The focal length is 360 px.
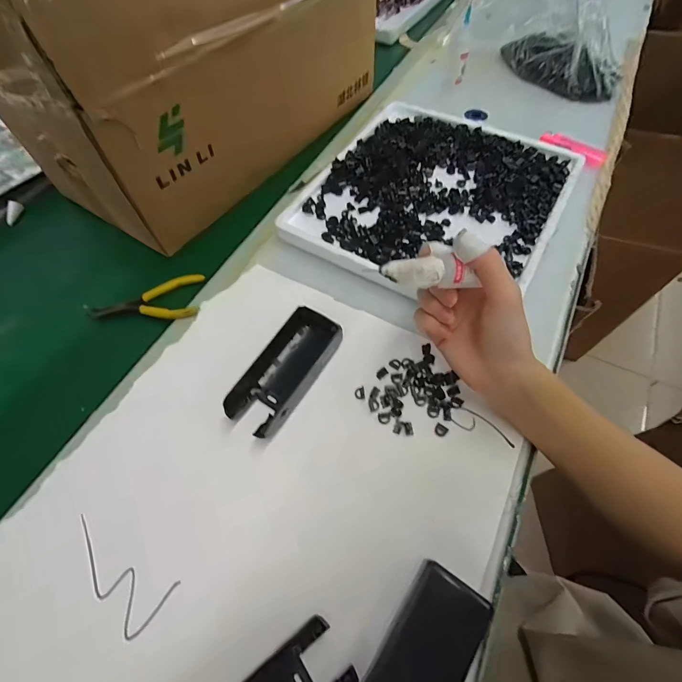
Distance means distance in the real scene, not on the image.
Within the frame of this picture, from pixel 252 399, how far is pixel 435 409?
14.8 centimetres

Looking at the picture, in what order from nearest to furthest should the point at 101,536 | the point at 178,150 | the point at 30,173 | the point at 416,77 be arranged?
the point at 101,536, the point at 178,150, the point at 30,173, the point at 416,77

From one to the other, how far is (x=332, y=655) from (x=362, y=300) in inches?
10.63

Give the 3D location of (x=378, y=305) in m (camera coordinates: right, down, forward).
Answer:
(0.036, -0.034, 0.350)

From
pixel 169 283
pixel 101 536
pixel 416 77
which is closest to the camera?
pixel 101 536

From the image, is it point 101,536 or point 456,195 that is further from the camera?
point 456,195

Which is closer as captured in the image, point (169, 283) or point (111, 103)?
point (111, 103)

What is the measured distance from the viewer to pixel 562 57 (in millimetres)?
505

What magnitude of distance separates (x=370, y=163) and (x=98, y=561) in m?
0.443

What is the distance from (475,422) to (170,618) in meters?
0.257

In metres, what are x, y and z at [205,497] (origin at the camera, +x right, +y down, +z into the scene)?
(-0.111, 0.129, 0.297)

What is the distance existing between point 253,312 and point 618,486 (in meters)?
0.335

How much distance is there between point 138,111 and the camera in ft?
0.964

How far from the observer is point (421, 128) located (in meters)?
0.449

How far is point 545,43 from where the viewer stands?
20.48 inches

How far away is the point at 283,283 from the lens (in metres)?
0.367

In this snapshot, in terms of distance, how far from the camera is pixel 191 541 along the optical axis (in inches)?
10.91

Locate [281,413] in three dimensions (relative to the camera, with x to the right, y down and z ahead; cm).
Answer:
(-4.6, 5.5, 27.7)

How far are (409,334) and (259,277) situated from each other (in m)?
0.160

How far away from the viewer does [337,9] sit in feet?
1.434

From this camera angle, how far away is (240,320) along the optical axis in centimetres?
35.1

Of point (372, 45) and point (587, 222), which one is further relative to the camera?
point (372, 45)

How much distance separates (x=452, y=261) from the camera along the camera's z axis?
24.4 centimetres
